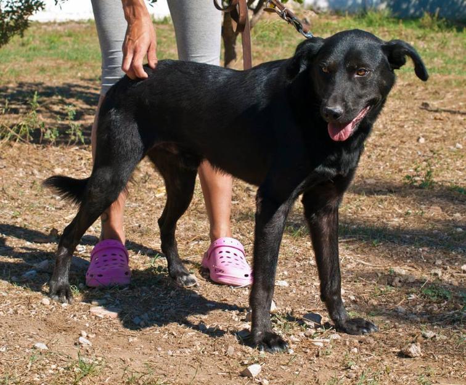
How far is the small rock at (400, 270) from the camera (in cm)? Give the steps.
Edges: (392, 268), (406, 274)
Physical size ≈ 8.4 cm
Size in the image = √((406 - 392)² + (274 - 268)²) = 15 px
Focal length ≈ 680 px
Distance = focal length × physical size / size in the image = 680 × 8.4 / 15 = 380.8 cm
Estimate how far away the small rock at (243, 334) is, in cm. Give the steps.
Edges: (236, 336), (250, 331)
Physical size ≈ 6.4 cm
Size in the image = √((250 - 236)² + (336 - 331)²) = 15 px
Distance = focal length × physical size / size in the image = 680 × 6.4 / 15 = 290.1 cm
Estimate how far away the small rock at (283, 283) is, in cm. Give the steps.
Edges: (275, 283), (289, 284)
Physical size ≈ 7.4 cm
Size in the image = √((289 - 275)² + (284 - 283)²) = 14 px
Distance = focal length × physical size / size in the image = 680 × 7.4 / 14 = 359.4 cm
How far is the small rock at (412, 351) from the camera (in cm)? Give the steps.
Edges: (400, 351), (421, 351)
Physical size ≈ 8.7 cm
Size in the image = 421 - 400 = 21 px
Distance = focal length × physical size / size in the image = 680 × 8.7 / 21 = 281.7 cm
